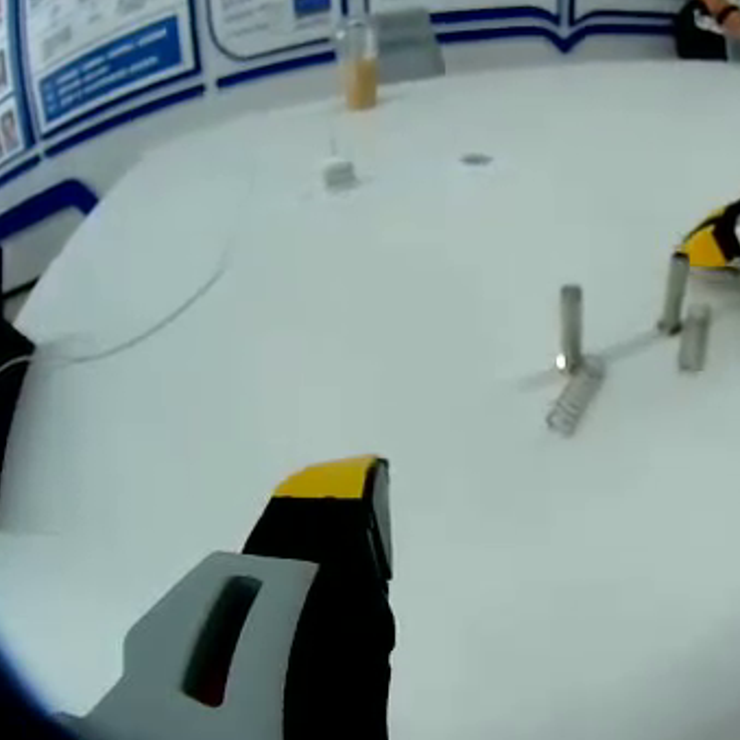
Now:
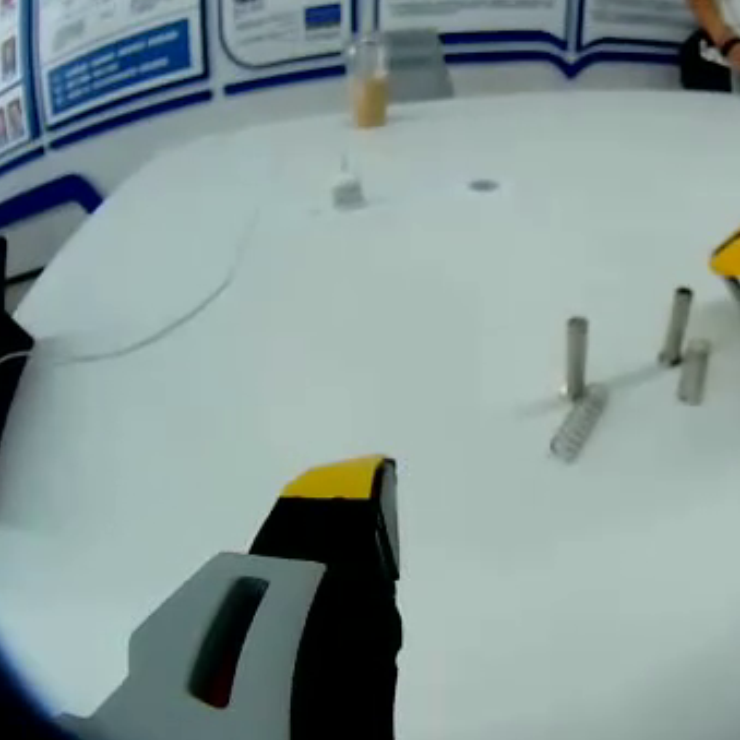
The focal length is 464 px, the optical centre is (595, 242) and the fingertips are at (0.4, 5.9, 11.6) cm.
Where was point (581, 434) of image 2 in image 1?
[579, 407]
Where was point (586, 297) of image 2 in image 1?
[579, 265]
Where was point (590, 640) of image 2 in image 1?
[591, 623]
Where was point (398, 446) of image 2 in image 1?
[392, 430]
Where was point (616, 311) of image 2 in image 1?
[612, 275]
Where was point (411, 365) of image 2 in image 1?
[404, 346]
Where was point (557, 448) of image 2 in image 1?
[554, 422]
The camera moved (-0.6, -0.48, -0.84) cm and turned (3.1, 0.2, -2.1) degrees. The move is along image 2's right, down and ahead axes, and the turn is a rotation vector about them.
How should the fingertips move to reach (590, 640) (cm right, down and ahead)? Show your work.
Same point in image 1: (591, 623)
Lens distortion: too large to triangulate
Depth by eye ≈ 14.3 cm
Right of the camera ≈ -0.2 cm
Down from the camera ≈ 16.9 cm
From the fingertips = (right, down, depth) - fingertips = (-0.2, 16.9, 14.3) - (0.4, 5.9, 11.6) = (-0.6, 11.0, 2.7) cm
Would the fingertips close on that exact spot? no
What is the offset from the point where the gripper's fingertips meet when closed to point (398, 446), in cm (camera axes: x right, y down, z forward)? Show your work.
Same point in image 1: (392, 430)
Lens distortion: large, but it mostly cancels out here
Corrected for the turn = (392, 430) rotated by (-3.1, -0.2, 2.1) degrees = (378, 452)
Parallax in x = 378 - 398 = -20 px
Pixels from centre = 378 - 595 = -217 px
Depth = (focal length × move right - pixels from centre × move ahead) / parallax = (464 × (-0.6) - (-217) × (-0.84)) / (-20) = (-278.4 - 182.28) / (-20) = -460.68 / (-20) = 23.0 cm
Right of the camera ≈ -11.3 cm
Down from the camera ≈ 11.7 cm
From the fingertips = (right, down, depth) - fingertips = (-11.3, 11.7, 23.0) - (0.4, 5.9, 11.6) = (-11.7, 5.8, 11.4) cm
Would the fingertips close on that exact spot? no
